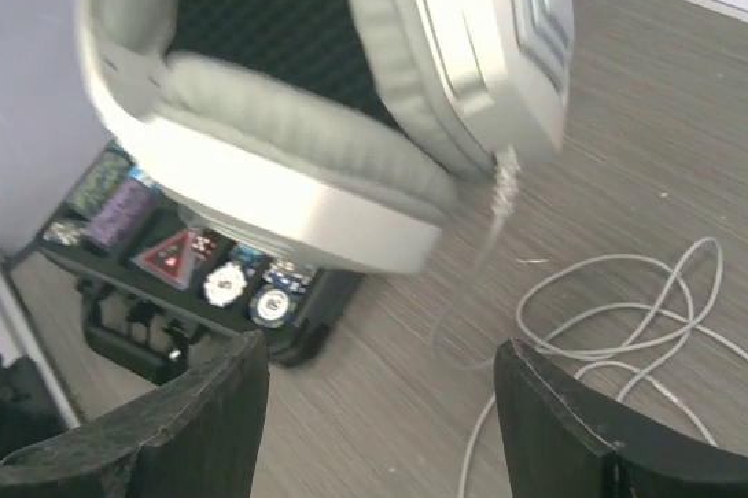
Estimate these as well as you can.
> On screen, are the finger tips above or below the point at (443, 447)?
above
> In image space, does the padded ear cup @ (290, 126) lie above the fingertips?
yes
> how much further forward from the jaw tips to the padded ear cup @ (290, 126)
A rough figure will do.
6 centimeters
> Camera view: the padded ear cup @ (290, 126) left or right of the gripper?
left
